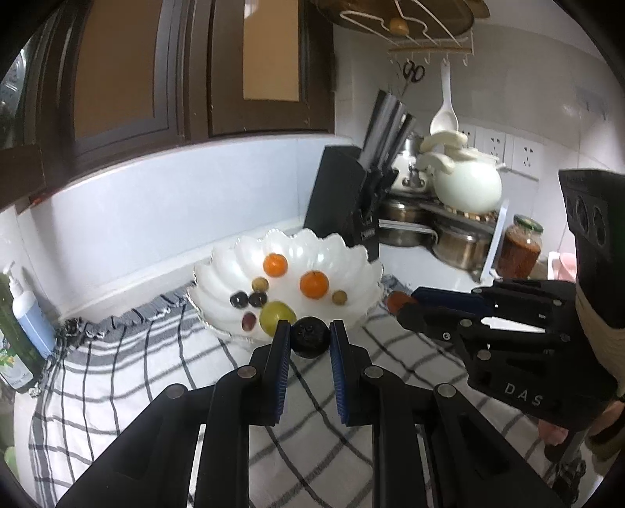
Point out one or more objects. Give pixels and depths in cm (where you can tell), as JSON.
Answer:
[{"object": "green fruit", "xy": [276, 314]}, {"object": "small dark round fruit", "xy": [311, 341], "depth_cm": 11.4}, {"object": "white pot", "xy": [466, 185], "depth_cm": 36.4}, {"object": "white bowl", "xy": [351, 254], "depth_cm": 41.1}]

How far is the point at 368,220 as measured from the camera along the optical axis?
0.450 metres

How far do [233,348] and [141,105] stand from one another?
531mm

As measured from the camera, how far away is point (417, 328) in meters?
0.135

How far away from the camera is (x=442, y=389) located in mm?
66

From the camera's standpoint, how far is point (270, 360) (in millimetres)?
87

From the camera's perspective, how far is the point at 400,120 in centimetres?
31.4

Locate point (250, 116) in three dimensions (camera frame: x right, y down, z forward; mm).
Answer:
(-131, -328, 444)

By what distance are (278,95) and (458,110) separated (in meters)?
0.470

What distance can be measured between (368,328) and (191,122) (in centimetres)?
49.4

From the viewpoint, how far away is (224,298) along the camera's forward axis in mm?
366

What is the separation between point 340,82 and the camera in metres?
0.517

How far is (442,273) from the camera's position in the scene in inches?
18.08

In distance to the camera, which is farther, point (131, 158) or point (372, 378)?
point (131, 158)

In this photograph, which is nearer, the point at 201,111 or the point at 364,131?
the point at 201,111

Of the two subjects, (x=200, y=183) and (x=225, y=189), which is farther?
(x=225, y=189)

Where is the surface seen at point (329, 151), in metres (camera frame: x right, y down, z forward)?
(0.035, -0.205, 0.398)

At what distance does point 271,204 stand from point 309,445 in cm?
45.3
